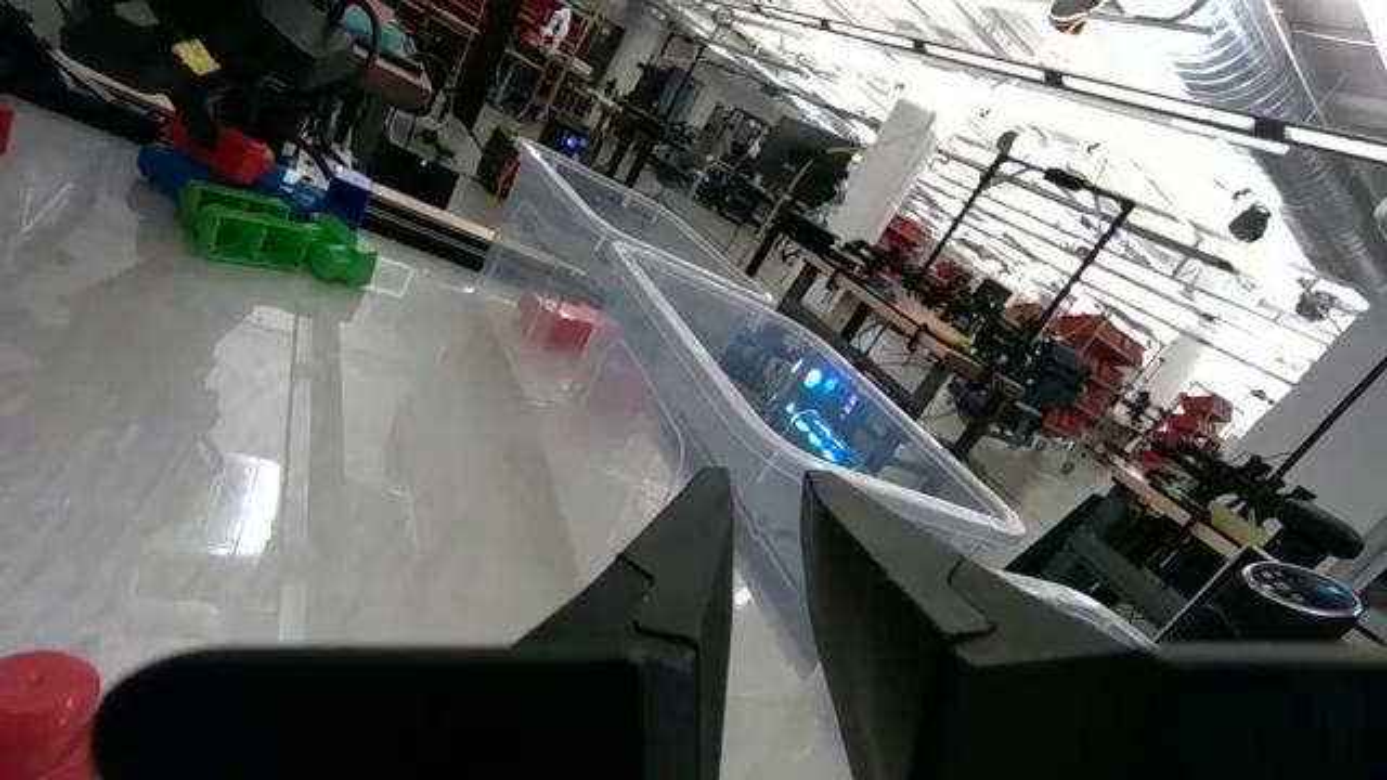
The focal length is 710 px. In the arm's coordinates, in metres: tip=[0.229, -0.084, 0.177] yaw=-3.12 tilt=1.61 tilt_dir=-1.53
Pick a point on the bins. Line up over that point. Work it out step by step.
Bins: pixel (748, 358)
Going straight down, the gripper lands: below the picture
Error right in the picture ≈ 0.077 m
Error up in the picture ≈ 0.427 m
Picture right, in the arm's axes = (cos(yaw), sin(yaw)) = (cos(-3.12), sin(-3.12)) = (-1.000, -0.022)
Picture up, in the arm's axes = (-sin(yaw), cos(yaw)) = (0.022, -1.000)
Move = error right · picture right + error up · picture up = 0.077 · (-1.000, -0.022) + 0.427 · (0.022, -1.000) = (-0.068, -0.429) m
Target = tip + move = (0.229, -0.084) + (-0.068, -0.429) = (0.161, -0.513) m
Length of the move = √((-0.068)² + (-0.429)²) = 0.434 m
Lined up before moving (within 0.02 m)? 0.434 ≥ 0.02, so no
